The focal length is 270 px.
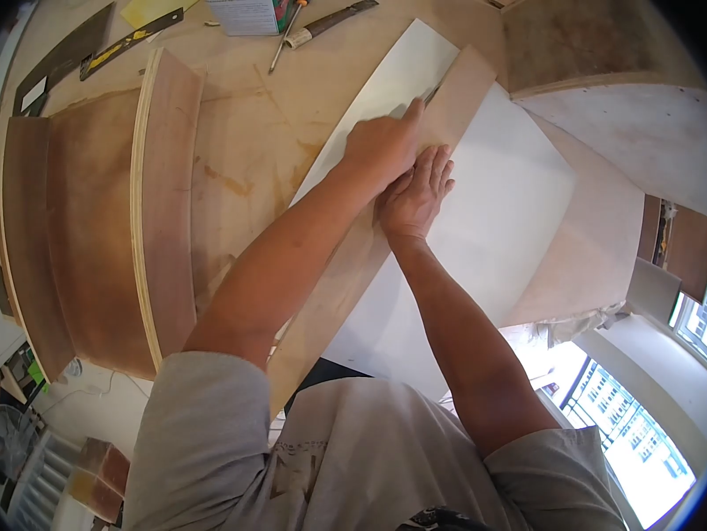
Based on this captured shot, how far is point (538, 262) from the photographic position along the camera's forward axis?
502mm

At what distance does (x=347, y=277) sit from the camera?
436 mm

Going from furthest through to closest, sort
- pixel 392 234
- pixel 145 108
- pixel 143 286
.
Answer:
pixel 392 234, pixel 143 286, pixel 145 108

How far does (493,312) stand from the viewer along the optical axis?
0.533m

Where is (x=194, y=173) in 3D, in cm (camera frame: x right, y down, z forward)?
(-24.9, -14.8, 35.9)

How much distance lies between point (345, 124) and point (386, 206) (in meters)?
0.141

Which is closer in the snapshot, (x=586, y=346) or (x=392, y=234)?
(x=392, y=234)

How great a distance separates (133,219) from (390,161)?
12.30 inches

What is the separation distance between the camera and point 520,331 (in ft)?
5.514

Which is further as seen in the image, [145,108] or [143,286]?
[143,286]

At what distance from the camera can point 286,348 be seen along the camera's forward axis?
46.3cm

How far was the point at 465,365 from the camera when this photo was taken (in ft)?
0.848

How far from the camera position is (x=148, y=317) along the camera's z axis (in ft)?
0.866

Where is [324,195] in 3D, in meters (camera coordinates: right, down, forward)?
(-0.030, -0.076, 0.287)

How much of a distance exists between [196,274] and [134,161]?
0.243m

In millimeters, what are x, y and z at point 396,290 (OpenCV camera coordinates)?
(79, 46, 494)

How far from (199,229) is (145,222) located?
6.05 inches

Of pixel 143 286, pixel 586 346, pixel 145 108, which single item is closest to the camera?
pixel 145 108

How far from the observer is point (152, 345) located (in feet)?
0.894

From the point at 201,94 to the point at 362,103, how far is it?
255 mm

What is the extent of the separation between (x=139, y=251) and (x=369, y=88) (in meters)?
0.390

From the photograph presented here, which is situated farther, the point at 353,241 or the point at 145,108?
the point at 353,241

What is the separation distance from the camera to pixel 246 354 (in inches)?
9.32
